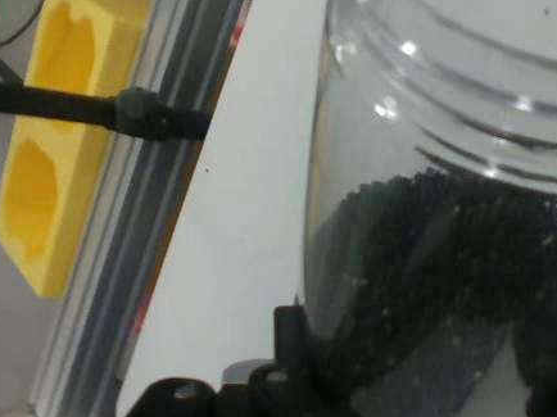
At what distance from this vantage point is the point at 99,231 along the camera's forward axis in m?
0.738

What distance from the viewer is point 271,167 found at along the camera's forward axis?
1.707 ft

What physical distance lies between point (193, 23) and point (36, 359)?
51.5 centimetres

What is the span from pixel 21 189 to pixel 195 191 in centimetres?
33.2

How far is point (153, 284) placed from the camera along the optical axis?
30.72 inches

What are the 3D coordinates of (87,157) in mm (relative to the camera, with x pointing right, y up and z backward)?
(-180, 49, -733)

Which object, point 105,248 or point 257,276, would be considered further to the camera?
point 105,248

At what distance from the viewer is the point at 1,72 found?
1849 mm

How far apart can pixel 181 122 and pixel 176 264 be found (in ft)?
0.375

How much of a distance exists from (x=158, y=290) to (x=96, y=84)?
8.54 inches

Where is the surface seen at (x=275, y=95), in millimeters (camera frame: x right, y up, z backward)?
(-2, 76, -517)

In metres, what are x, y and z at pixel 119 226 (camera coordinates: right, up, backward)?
(-0.148, -0.017, -0.726)

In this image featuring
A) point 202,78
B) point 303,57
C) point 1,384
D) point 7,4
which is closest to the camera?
point 303,57

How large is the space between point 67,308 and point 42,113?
29.0cm

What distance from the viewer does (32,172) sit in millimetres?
821

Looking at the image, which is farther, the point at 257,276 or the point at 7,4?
the point at 7,4

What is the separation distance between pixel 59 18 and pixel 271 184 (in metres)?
0.365

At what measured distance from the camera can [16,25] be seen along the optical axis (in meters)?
1.835

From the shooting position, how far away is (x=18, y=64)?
182.2 centimetres

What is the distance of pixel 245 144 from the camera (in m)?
0.537

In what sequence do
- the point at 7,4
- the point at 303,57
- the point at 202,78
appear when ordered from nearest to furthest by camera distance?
the point at 303,57, the point at 202,78, the point at 7,4

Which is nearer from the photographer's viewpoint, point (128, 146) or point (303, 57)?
point (303, 57)

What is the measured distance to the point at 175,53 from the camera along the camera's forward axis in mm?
680
